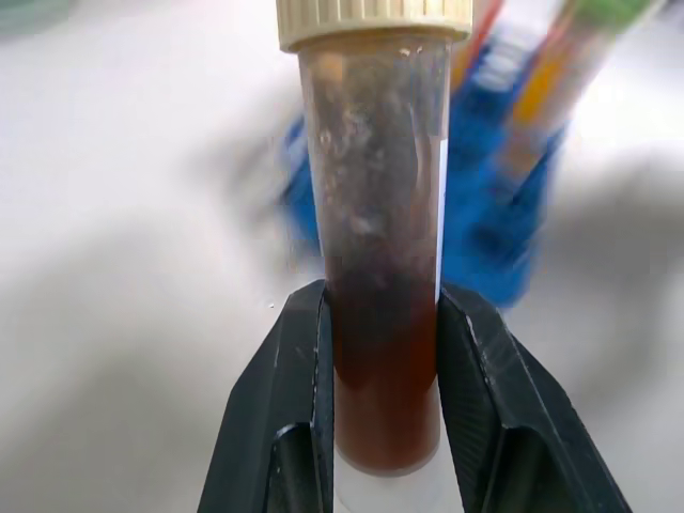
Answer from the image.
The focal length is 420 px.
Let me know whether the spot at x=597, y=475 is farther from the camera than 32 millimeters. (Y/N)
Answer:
Y
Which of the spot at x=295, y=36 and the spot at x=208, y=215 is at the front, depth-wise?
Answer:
the spot at x=295, y=36
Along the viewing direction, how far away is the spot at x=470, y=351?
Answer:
69 millimeters
